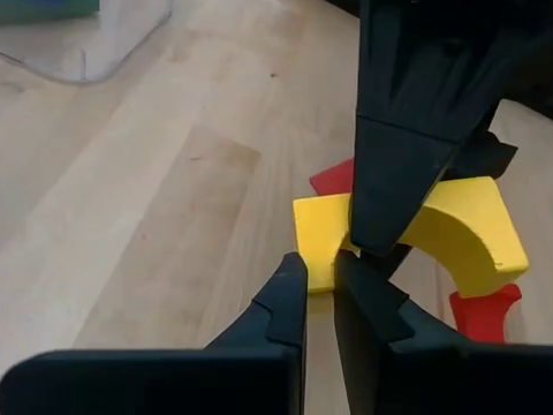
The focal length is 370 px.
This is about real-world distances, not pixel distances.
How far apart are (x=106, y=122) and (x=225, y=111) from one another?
0.268ft

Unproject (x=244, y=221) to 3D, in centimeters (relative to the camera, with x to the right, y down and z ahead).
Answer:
(-1.9, 0.9, 22.2)

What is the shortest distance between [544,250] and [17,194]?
38.6cm

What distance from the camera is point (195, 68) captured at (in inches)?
11.25

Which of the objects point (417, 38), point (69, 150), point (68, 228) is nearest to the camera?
point (417, 38)

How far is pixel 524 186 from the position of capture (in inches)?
14.53

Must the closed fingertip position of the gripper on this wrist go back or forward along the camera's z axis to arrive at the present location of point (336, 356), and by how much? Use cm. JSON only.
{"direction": "forward", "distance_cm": 8.6}

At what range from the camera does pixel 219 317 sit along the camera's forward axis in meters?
0.18

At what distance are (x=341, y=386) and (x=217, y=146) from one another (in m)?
0.16

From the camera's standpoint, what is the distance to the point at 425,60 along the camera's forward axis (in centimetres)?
10.1

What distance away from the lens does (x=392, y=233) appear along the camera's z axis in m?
0.10

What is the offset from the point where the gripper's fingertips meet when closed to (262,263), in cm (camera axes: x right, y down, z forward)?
(-1.8, 1.1, 10.1)

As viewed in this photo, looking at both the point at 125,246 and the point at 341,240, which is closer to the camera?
the point at 341,240

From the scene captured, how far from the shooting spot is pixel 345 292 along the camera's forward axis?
0.08 m

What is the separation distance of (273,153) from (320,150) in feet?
0.14

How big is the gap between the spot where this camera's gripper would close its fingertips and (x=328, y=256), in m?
0.01

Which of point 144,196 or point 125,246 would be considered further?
point 144,196

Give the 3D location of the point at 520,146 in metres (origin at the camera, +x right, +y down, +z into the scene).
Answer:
(0.273, -0.068, 0.416)

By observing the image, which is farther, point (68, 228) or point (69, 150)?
point (69, 150)

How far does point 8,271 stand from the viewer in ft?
0.53

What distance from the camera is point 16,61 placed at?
22.8 cm

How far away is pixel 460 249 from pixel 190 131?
0.19 m

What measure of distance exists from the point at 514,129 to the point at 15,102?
1.594 ft

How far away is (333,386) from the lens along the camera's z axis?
185mm

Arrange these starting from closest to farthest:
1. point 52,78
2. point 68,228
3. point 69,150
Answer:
point 68,228 → point 69,150 → point 52,78

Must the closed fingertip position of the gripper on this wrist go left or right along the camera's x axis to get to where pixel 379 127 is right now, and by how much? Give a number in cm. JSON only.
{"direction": "right", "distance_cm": 1.8}

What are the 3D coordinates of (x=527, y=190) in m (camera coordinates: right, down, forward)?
(0.247, -0.016, 0.366)
